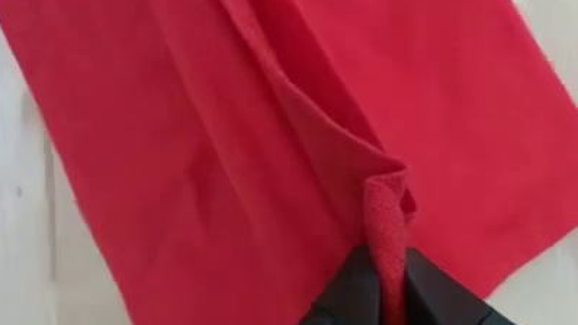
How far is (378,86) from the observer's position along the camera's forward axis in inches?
8.15

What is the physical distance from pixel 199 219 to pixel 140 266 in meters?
0.032

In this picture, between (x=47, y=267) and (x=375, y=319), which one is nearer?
(x=375, y=319)

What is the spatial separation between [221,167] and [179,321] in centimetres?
6.7

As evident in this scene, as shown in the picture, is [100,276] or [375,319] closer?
[375,319]

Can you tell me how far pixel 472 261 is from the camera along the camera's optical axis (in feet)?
0.622

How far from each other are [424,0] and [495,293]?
139mm

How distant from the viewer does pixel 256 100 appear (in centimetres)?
20.1

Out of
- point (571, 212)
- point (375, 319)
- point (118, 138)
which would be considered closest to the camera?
point (375, 319)

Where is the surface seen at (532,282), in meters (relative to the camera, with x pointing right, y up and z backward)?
(0.113, -0.056, -0.204)

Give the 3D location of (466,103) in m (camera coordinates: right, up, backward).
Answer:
(0.079, 0.026, -0.203)

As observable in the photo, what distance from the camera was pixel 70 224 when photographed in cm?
21.7

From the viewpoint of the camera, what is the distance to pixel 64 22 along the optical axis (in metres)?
0.232

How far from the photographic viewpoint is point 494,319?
67 mm

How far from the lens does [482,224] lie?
0.628 ft

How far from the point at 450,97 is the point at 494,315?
0.151 metres

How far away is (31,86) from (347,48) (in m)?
0.142

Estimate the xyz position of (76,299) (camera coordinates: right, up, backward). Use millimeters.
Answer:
(-90, -59, -211)

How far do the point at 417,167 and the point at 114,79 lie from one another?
142 millimetres

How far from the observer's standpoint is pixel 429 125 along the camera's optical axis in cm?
20.2

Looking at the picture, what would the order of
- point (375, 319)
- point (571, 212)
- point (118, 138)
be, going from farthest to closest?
point (118, 138)
point (571, 212)
point (375, 319)

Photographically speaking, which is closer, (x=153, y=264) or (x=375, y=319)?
(x=375, y=319)

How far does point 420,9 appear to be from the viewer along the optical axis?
0.213 metres
